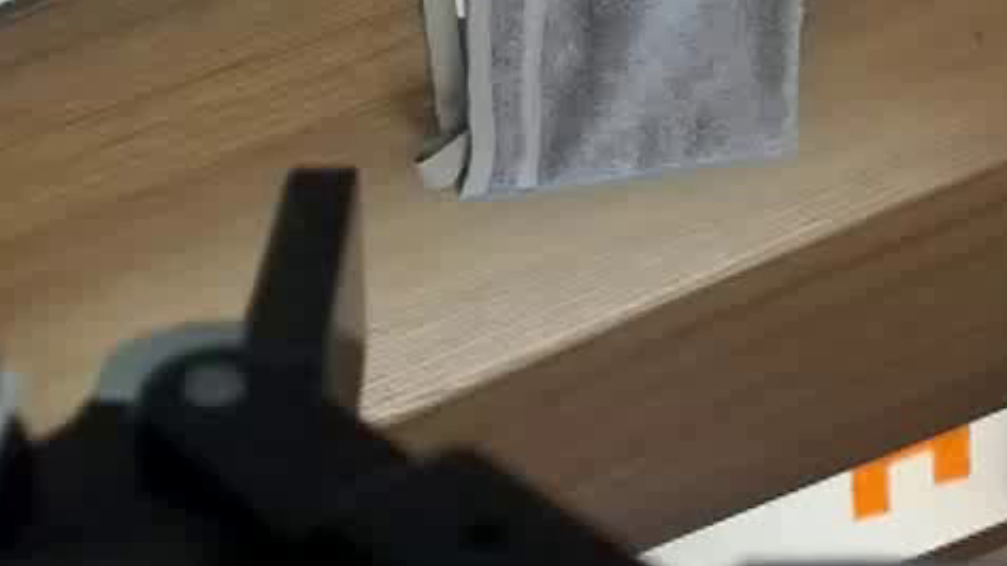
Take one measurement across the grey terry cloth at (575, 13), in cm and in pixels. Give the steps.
Physical size ≈ 18.3 cm
Edges: (427, 19), (801, 4)
Size in the image = sqrt((801 - 427)^2 + (19 - 4)^2) = 374 px
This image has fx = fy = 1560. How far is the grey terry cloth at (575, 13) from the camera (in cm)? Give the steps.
Distance = focal length * physical size / size in the image = 1560 * 18.3 / 374 = 76.3 cm
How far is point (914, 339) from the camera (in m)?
0.895
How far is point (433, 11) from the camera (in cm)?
74.2
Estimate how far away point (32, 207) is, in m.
0.747
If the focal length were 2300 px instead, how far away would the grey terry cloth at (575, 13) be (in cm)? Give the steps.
Distance = focal length * physical size / size in the image = 2300 * 18.3 / 374 = 112.5 cm
